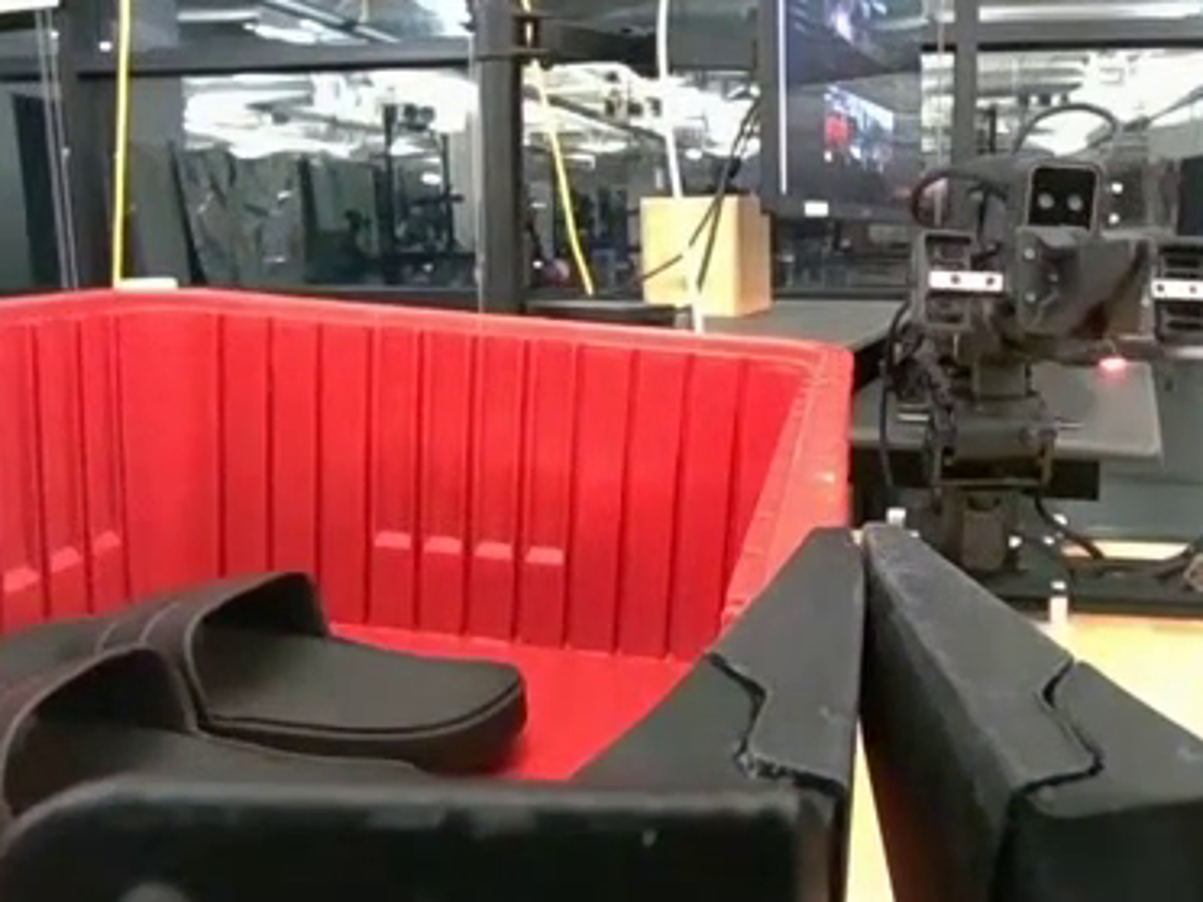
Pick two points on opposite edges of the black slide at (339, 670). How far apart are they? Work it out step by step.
Real size ≈ 22.8 cm
Endpoints: (88, 620), (526, 708)
Size in pixels = sqrt((526 - 88)^2 + (708 - 620)^2) = 447 px
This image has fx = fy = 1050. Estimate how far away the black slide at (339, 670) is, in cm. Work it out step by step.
Depth = focal length * real size / size in pixels = 1050 * 22.8 / 447 = 53.6 cm
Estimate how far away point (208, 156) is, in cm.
433.2
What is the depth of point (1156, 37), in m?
3.65
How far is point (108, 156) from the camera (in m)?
4.28
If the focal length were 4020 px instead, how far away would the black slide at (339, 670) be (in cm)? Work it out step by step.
Depth = focal length * real size / size in pixels = 4020 * 22.8 / 447 = 205.0 cm
